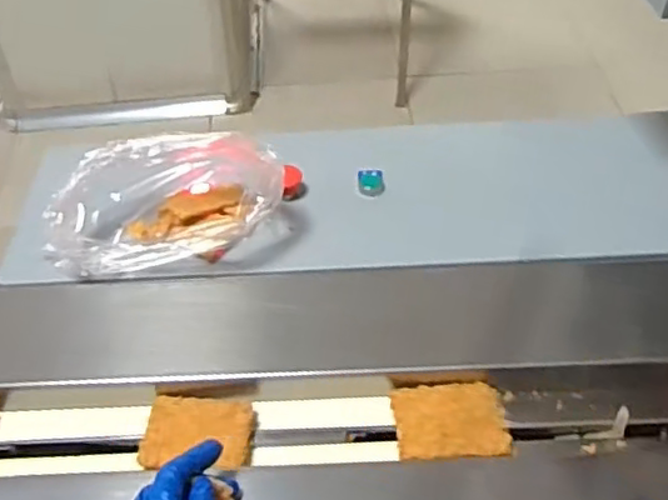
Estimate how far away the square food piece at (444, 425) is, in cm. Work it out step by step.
Opposite edges: (394, 422), (505, 416)
Physical size ≈ 9.4 cm
Size in the image = √((505 − 394)² + (422 − 416)²) = 111 px
Focal length ≈ 750 px
Depth = focal length × physical size / size in the image = 750 × 9.4 / 111 = 63.5 cm
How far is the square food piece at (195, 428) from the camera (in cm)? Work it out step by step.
Opposite edges: (143, 434), (254, 436)
Physical size ≈ 9.5 cm
Size in the image = √((254 − 143)² + (436 − 434)²) = 111 px
Depth = focal length × physical size / size in the image = 750 × 9.5 / 111 = 64.2 cm
